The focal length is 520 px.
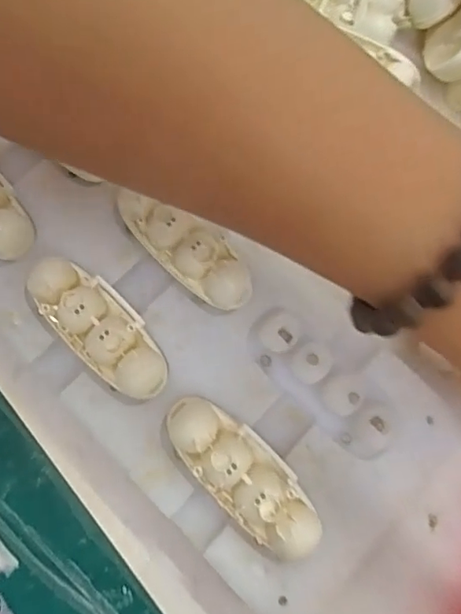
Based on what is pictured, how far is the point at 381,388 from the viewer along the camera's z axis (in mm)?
201

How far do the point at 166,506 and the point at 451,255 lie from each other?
131 mm

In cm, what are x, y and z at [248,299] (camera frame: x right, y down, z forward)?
(0.6, -0.4, 20.0)

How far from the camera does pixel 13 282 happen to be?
0.626ft

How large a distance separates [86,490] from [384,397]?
119 millimetres

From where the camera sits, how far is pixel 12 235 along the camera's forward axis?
0.186 meters

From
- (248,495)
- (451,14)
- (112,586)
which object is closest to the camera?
(248,495)

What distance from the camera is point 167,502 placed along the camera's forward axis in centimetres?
19.1

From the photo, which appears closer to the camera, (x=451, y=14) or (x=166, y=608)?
(x=166, y=608)

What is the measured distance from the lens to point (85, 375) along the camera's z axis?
192 mm

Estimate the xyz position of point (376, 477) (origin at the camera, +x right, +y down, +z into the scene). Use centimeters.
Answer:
(5.1, 5.9, 19.9)

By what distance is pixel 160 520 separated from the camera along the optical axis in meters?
0.208

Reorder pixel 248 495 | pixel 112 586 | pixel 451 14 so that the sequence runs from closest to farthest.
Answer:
pixel 248 495
pixel 112 586
pixel 451 14

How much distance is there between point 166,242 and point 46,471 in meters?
0.102

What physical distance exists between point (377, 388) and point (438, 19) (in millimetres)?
164

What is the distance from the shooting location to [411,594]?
0.692ft

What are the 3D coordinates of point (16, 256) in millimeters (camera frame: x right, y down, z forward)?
(-83, -20, 192)

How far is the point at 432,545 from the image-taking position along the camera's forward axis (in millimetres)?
215

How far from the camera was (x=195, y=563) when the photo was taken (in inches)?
8.15

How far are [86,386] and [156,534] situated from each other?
0.210 ft

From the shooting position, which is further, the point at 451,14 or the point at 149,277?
the point at 451,14

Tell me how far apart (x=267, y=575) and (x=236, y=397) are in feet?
0.195
